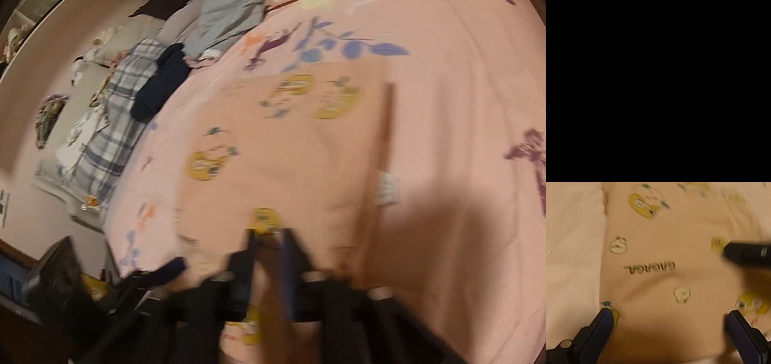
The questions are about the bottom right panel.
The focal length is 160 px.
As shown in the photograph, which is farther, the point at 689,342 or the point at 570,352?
the point at 689,342

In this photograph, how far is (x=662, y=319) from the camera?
0.105 m

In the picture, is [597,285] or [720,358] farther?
[597,285]

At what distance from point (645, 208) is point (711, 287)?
0.093 m

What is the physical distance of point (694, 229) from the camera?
14.5 cm

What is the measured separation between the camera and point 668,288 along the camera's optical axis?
114mm

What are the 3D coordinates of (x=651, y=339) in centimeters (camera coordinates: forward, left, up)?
(9.9, 0.5, -4.3)

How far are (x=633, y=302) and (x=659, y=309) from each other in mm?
19

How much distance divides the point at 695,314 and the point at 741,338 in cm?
3.7

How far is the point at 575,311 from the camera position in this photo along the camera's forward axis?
109 mm

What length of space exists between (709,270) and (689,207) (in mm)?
76

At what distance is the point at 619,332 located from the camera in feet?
0.327

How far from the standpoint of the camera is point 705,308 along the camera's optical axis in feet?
0.366

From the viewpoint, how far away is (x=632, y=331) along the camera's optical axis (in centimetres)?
10.1

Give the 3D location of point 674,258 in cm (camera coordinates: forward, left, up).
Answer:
(12.5, -1.2, 1.1)

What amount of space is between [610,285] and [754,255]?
0.114 m

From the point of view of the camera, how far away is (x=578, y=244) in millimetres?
144

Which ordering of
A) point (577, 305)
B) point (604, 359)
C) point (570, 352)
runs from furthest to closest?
1. point (577, 305)
2. point (604, 359)
3. point (570, 352)

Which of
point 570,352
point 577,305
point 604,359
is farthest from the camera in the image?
point 577,305

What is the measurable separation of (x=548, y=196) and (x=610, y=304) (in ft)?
0.660

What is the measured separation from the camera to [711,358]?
0.339 ft

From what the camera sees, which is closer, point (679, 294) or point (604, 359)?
point (604, 359)

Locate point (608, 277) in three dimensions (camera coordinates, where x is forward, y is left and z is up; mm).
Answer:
(115, 37, -3)
